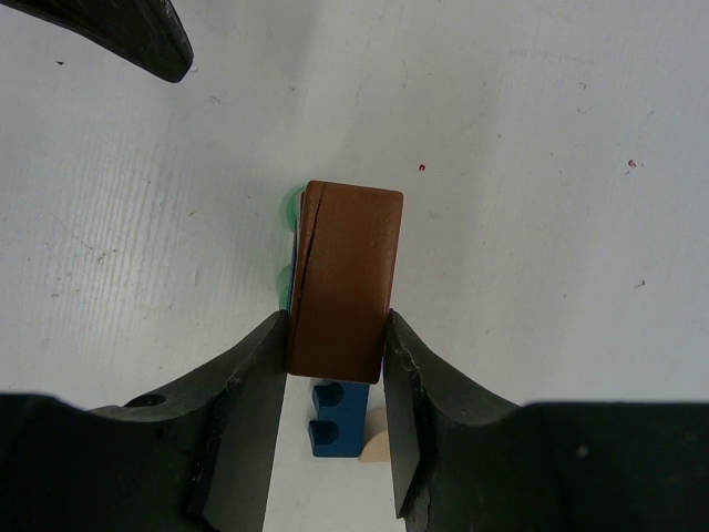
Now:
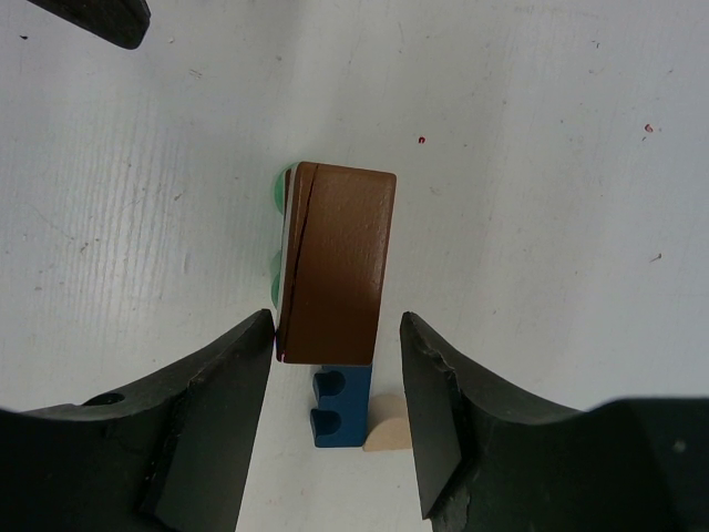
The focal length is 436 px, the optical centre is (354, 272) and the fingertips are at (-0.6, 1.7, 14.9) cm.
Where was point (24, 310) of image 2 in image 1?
[41, 315]
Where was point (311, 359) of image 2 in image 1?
[316, 372]
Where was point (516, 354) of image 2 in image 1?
[507, 372]
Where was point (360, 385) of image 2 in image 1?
[358, 397]
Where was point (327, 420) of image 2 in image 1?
[325, 430]
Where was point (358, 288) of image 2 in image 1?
[363, 304]
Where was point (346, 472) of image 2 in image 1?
[341, 484]
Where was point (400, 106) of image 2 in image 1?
[403, 136]
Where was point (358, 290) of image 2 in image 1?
[363, 306]
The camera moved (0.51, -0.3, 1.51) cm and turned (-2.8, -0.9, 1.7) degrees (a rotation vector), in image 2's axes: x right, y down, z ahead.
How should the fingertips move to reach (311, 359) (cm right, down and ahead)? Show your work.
In image 1: (316, 372)
Lens distortion: too large to triangulate
Depth by eye ≈ 13.2 cm
Right of the camera = (x - centre x) × depth / focal length = (311 - 354) × 13.2 / 436 = -1.3 cm
Down from the camera = (y - centre y) × depth / focal length = (359 - 272) × 13.2 / 436 = 2.6 cm
Offset = (right, down, depth) - fingertips = (-1.3, 2.6, 13.2) - (-0.6, 1.7, 14.9) = (-0.7, 0.9, -1.7) cm
Between the fingers? yes
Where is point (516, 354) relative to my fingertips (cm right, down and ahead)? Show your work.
In image 1: (507, 372)
Lens distortion: small
With the camera's turn undone = (507, 372) rotated by (2.8, 0.9, -1.7) degrees = (516, 346)
Disparity in y = 346 - 354 = -8 px, too small to triangulate
Depth by eye ≈ 30.5 cm
Right of the camera = (x - centre x) × depth / focal length = (516 - 354) × 30.5 / 436 = 11.3 cm
Down from the camera = (y - centre y) × depth / focal length = (354 - 272) × 30.5 / 436 = 5.7 cm
Offset = (right, down, depth) - fingertips = (11.3, 5.7, 30.5) - (-0.6, 1.7, 14.9) = (11.9, 4.0, 15.6) cm
Between the fingers? no
